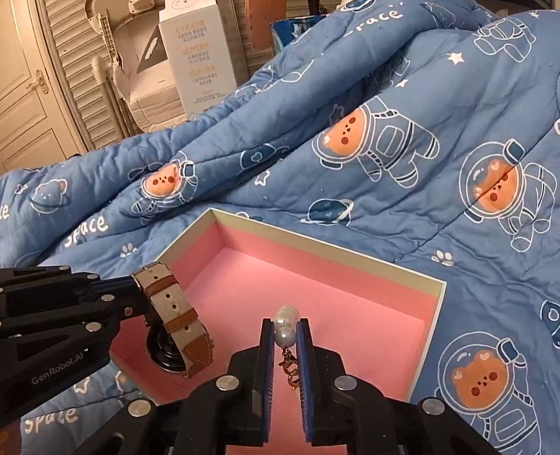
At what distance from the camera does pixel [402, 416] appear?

6.5 cm

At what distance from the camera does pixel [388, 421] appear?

5.7 cm

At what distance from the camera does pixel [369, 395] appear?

6.8 cm

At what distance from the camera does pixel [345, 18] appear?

30.6 cm

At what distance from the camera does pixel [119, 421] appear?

5.4 cm

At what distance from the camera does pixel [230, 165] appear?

29.4 cm

